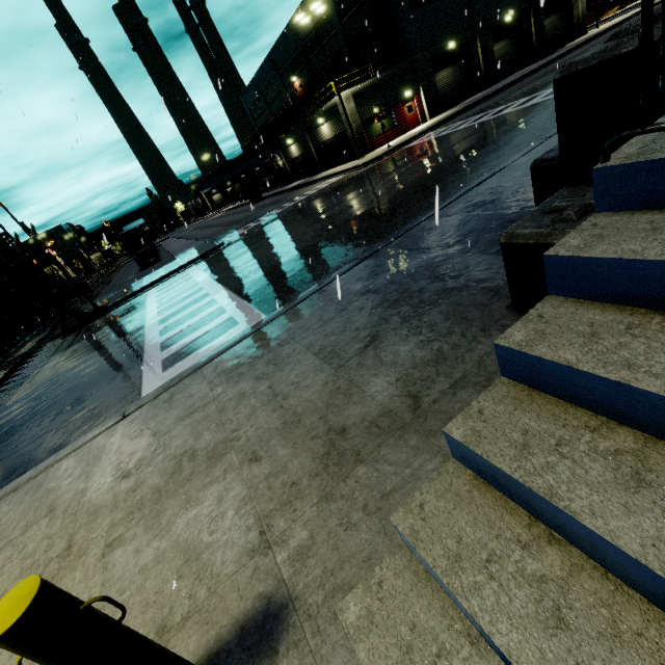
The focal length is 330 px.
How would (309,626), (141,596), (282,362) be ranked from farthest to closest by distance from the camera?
(282,362)
(141,596)
(309,626)

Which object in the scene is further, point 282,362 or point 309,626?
point 282,362

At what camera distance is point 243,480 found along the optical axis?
3.03 meters

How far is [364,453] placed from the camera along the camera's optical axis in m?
2.71

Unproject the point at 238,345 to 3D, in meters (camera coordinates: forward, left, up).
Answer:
(5.72, 1.62, -0.22)

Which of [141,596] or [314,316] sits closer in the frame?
[141,596]

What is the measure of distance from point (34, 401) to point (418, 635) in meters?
11.8

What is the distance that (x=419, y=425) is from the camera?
2.71 metres

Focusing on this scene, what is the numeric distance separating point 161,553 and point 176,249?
111ft

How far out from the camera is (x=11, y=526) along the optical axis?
4.05m

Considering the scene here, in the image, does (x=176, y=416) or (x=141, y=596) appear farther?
(x=176, y=416)

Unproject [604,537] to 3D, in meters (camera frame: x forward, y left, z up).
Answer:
(1.17, -0.96, -0.72)

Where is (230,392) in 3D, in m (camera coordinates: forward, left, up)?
(4.49, 1.38, -0.81)

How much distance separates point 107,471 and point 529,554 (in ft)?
15.2

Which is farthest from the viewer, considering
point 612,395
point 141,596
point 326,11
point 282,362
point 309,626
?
point 326,11

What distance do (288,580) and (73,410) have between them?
24.9ft

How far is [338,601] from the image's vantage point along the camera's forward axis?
192cm

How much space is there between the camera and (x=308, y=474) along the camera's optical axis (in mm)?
2777

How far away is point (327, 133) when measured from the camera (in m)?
30.8

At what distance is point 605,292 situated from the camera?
1698mm

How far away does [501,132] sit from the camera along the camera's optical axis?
1281 cm

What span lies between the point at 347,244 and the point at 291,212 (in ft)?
40.8

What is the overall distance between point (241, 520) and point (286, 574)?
0.67m
